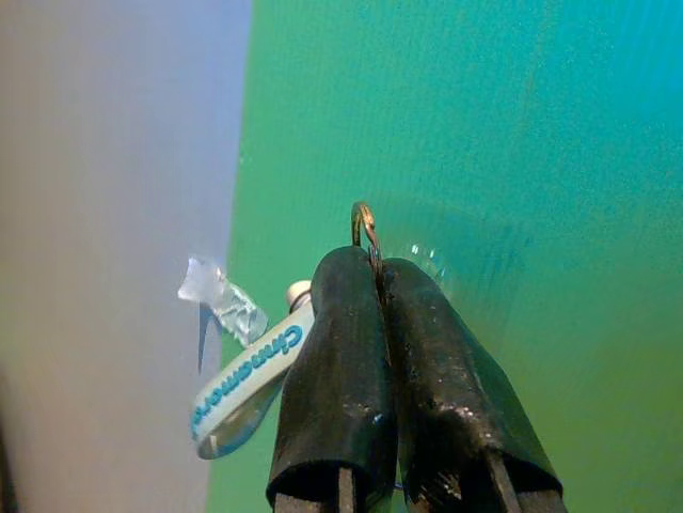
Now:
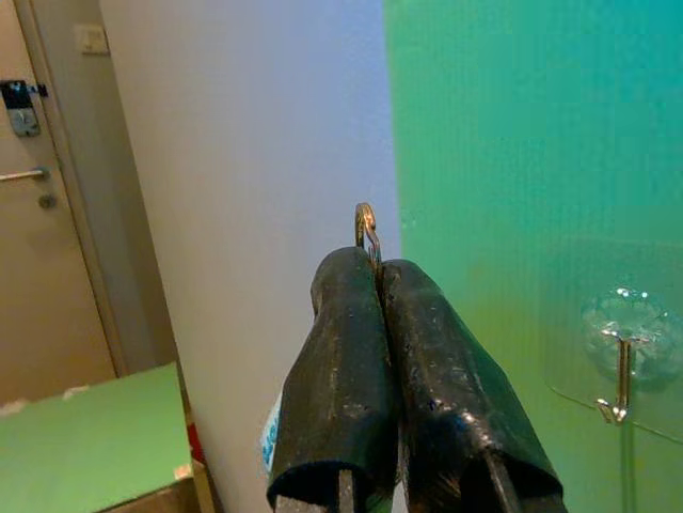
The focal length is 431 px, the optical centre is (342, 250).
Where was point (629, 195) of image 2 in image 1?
[446, 166]
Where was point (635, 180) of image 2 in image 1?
[454, 153]
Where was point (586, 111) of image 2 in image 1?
[429, 80]
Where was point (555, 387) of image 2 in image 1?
hidden
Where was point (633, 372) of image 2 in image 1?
hidden
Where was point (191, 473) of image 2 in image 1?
out of view
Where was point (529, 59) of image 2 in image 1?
[394, 17]
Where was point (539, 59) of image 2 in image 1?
[402, 19]
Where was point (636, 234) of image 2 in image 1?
[445, 204]
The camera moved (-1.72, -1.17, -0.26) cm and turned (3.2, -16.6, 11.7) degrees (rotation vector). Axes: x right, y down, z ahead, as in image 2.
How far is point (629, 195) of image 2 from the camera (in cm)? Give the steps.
Match in image 1: (446, 166)
Lens distortion: small
Corrected for the turn = (446, 166) rotated by (-3.2, 16.6, -11.7) degrees = (569, 148)
Disparity in x = 569 - 629 = -60 px
Pixels from centre = 569 - 342 = 227 px
Depth = (focal length · move right - pixels from centre · move ahead) / disparity = (431 · (-1.72) - 227 · (-0.26)) / (-60) = (-741.32 - (-59.02)) / (-60) = -682.3 / (-60) = 11.4 cm
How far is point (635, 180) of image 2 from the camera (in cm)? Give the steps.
Match in image 1: (454, 153)
Lens distortion: small
Corrected for the turn = (454, 153) rotated by (-3.2, 16.6, -11.7) degrees = (576, 131)
Disparity in x = 576 - 635 = -59 px
Pixels from centre = 576 - 342 = 234 px
Depth = (focal length · move right - pixels from centre · move ahead) / disparity = (431 · (-1.72) - 234 · (-0.26)) / (-59) = (-741.32 - (-60.84)) / (-59) = -680.48 / (-59) = 11.5 cm
